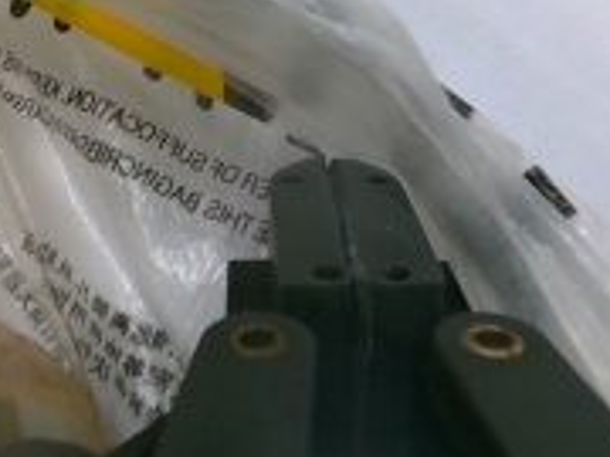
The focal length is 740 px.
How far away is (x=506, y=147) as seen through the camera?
0.10 meters

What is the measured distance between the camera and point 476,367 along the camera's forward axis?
0.07 meters

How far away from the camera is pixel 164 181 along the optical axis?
0.375 feet

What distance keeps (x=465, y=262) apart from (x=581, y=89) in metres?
0.04

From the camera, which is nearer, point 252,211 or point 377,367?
point 377,367

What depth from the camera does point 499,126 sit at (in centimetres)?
10.8

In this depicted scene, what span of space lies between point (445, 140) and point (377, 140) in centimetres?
1.1

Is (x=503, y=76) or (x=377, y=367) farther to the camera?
(x=503, y=76)

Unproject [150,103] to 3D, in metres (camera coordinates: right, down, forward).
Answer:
(-0.025, -0.020, 0.117)

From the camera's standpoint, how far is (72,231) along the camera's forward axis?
11.1 centimetres

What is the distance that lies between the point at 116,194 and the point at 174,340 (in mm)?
26

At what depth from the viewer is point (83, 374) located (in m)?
0.10

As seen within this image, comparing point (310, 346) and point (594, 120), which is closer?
point (310, 346)

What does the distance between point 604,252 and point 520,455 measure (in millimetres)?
48

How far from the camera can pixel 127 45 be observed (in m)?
0.12

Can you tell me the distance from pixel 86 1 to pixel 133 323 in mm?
58

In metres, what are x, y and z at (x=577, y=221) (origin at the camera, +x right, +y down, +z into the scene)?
(0.035, -0.001, 0.097)

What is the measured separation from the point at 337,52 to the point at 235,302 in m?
0.04

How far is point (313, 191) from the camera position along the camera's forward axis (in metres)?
0.10

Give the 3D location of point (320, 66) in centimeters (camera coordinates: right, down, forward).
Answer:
(0.2, -2.5, 11.4)

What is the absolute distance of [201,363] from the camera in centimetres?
6.9
